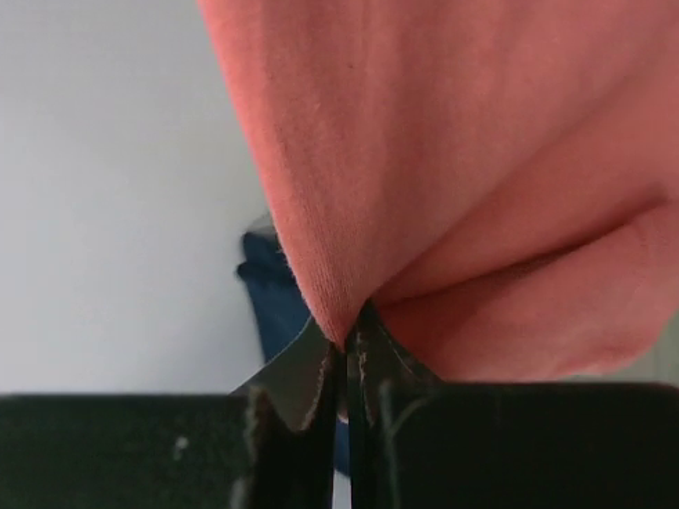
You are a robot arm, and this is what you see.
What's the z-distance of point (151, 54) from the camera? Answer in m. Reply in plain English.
In this image, the depth of point (151, 54) is roughly 0.568 meters.
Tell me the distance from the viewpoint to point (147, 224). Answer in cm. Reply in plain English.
From the viewpoint of this photo, point (147, 224) is 60.1 centimeters away.
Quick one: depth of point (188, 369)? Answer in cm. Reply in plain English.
The distance from the camera to point (188, 369) is 67.1 centimeters.
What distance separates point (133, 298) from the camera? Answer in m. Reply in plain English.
Along the camera's viewing axis, point (133, 298) is 0.607 meters out.
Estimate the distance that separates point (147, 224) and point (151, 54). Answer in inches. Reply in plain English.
Straight-line distance, point (147, 224) to point (151, 54): 7.1 inches.
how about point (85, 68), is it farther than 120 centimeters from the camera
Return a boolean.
False
